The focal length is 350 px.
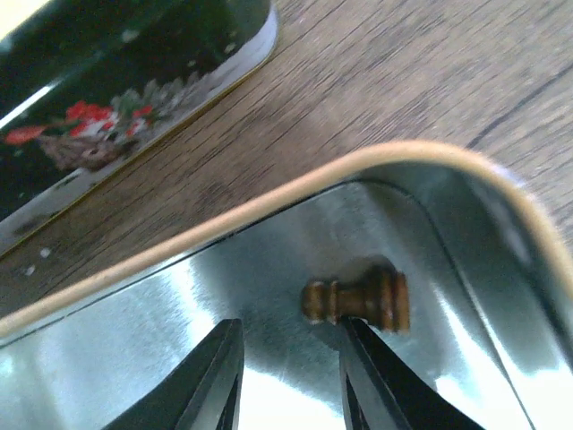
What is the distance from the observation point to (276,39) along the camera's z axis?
102mm

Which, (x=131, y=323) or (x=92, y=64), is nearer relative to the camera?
(x=92, y=64)

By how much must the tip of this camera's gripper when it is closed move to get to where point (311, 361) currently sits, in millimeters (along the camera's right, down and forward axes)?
(6, 8, 6)

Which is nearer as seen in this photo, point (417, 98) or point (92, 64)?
point (92, 64)

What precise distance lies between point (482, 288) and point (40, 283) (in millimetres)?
136

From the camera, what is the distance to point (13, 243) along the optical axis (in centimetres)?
11.1

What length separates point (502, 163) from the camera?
98mm

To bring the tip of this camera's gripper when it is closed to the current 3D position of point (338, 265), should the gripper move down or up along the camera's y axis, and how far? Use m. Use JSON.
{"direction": "up", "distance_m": 0.020}

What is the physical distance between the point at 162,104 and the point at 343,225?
0.059 m

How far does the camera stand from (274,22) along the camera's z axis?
96 mm

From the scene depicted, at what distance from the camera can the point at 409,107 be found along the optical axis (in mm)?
101

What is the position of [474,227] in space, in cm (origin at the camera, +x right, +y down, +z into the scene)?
(5.1, 0.4, 9.4)

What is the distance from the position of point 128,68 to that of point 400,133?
7.3cm

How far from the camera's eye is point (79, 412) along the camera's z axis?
11.0 cm

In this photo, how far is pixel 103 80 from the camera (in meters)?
0.072

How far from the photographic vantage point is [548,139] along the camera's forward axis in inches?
3.81

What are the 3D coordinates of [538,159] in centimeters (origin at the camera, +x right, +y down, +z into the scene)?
(7.1, -1.5, 9.7)

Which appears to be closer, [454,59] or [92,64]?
[92,64]

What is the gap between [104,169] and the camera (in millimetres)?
104

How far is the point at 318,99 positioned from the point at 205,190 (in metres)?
0.044

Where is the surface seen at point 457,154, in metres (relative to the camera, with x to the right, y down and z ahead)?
(0.049, -0.017, 0.098)

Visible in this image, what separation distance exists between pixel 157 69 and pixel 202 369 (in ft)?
0.212

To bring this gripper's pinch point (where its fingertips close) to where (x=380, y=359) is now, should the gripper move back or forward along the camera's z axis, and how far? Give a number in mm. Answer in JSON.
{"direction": "back", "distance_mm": 28}

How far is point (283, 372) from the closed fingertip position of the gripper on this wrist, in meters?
0.015

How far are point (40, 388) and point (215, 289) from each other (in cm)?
6.7
